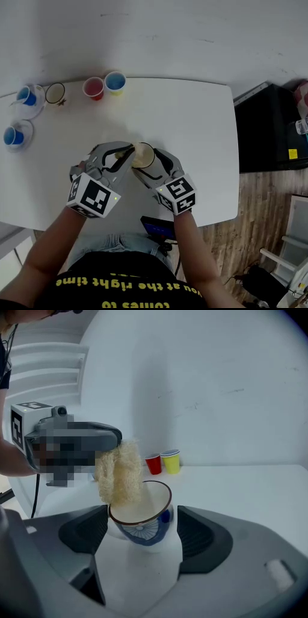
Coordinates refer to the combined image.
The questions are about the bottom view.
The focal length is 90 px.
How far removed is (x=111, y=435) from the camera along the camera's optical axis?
10.4 centimetres

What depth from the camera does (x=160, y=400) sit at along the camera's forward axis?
0.339 metres

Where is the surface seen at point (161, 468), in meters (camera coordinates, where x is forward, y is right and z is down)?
(0.416, 0.038, 0.021)

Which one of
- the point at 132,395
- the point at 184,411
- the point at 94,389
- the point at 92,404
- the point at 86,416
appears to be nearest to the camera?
the point at 184,411

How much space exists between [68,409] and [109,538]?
1327 millimetres

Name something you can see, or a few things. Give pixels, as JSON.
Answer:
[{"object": "blue-patterned cup", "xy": [144, 521]}]

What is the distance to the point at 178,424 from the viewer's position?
1.134ft

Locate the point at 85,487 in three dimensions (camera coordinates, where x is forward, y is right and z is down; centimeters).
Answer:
(39.5, -36.0, 12.9)

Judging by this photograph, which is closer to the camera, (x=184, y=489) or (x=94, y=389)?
(x=184, y=489)

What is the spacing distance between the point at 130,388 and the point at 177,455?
0.420m

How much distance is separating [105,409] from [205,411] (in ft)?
2.088

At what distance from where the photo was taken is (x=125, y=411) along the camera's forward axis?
46.3 cm

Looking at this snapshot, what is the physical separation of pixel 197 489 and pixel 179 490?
5.3 centimetres

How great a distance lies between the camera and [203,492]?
216mm

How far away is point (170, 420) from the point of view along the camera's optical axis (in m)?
0.356

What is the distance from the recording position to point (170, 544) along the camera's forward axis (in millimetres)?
125

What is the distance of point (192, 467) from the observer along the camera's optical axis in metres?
0.359

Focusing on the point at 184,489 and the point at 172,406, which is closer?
the point at 184,489
